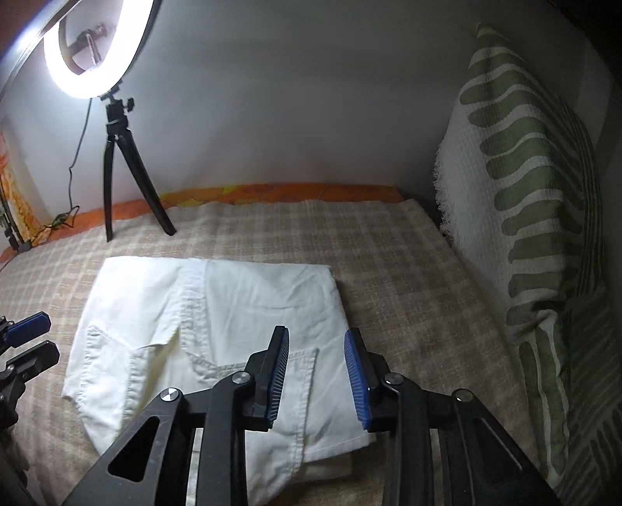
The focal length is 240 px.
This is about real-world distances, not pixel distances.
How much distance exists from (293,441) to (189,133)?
16.23 inches

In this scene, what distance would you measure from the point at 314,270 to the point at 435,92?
0.363 meters

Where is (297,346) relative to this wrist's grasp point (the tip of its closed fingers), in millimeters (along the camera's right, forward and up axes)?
(-13, 54, -25)

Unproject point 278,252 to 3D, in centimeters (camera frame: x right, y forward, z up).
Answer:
(-5.0, 35.4, 2.6)

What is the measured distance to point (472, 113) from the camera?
0.254m

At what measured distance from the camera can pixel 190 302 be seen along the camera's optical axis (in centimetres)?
19.4

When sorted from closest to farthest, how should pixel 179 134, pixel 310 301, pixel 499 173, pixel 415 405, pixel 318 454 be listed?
pixel 415 405, pixel 318 454, pixel 310 301, pixel 499 173, pixel 179 134

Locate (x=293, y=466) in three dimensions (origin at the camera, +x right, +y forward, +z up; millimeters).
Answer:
(-13, 124, -136)

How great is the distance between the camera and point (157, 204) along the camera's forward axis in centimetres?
29.3

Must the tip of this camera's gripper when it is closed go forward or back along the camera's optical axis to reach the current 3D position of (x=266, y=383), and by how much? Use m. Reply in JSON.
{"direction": "back", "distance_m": 0.054}

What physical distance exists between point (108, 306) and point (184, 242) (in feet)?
0.527

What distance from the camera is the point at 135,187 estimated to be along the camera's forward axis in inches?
13.42

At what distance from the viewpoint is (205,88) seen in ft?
0.803

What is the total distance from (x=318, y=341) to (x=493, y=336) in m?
0.260

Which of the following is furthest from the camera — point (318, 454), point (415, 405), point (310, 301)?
point (310, 301)

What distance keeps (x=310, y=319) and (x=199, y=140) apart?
32.4cm

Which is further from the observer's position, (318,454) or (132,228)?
(132,228)

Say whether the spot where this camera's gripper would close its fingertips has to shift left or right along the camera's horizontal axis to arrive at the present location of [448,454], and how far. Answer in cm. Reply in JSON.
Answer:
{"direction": "right", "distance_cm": 4.1}

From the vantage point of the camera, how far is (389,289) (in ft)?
1.108

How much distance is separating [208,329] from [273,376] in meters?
0.125

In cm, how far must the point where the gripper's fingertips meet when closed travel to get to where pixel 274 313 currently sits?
8.0

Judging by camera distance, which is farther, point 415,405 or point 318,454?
point 318,454

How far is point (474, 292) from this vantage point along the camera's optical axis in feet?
0.984

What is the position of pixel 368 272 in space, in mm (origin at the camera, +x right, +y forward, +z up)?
(85, 354, -5)

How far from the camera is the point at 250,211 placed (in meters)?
0.402

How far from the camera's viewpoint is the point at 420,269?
1.180ft

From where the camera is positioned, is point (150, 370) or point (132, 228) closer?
point (150, 370)
